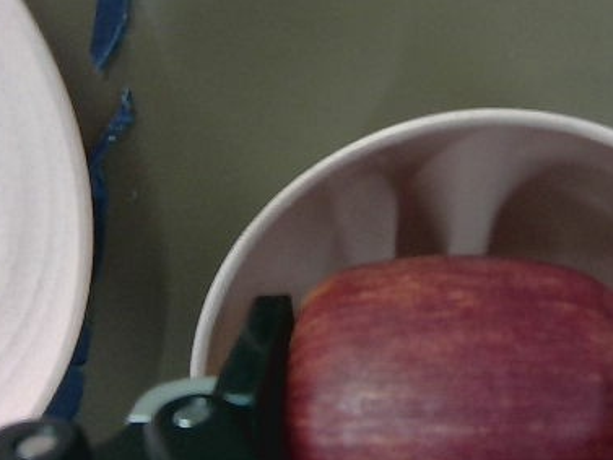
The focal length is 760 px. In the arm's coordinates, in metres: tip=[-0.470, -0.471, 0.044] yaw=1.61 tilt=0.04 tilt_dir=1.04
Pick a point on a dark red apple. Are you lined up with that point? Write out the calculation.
Dark red apple: pixel (469, 387)
Going straight down, the gripper lands at: (463, 334)
Offset right in the image ≈ -0.002 m
Offset up in the image ≈ 0.011 m, ignoring height (the point only appears below the landing spot because of the viewpoint)
Image right, in the arm's axes = (cos(yaw), sin(yaw)) = (cos(1.61), sin(1.61)) = (-0.039, 0.999)
Image up, in the arm's axes = (-sin(yaw), cos(yaw)) = (-0.999, -0.039)
Move = offset right × image right + offset up × image up = -0.002 × (-0.039, 0.999) + 0.011 × (-0.999, -0.039) = (-0.011, -0.002) m
Target = tip + move = (-0.470, -0.471) + (-0.011, -0.002) = (-0.481, -0.473) m
Distance to move = √((-0.011)² + (-0.002)²) = 0.011 m
Lined up (within 0.02 m)? 0.011 < 0.02, so yes
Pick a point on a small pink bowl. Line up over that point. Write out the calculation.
Small pink bowl: pixel (558, 171)
Going straight down, the gripper lands at: (463, 334)
Offset right in the image ≈ 0.026 m
Offset up in the image ≈ 0.026 m
Image right, in the arm's axes = (cos(yaw), sin(yaw)) = (cos(1.61), sin(1.61)) = (-0.039, 0.999)
Image up, in the arm's axes = (-sin(yaw), cos(yaw)) = (-0.999, -0.039)
Move = offset right × image right + offset up × image up = 0.026 × (-0.039, 0.999) + 0.026 × (-0.999, -0.039) = (-0.027, 0.025) m
Target = tip + move = (-0.470, -0.471) + (-0.027, 0.025) = (-0.497, -0.446) m
Distance to move = √((-0.027)² + 0.025²) = 0.037 m
Lined up before the move (within 0.02 m)? 0.037 ≥ 0.02, so no
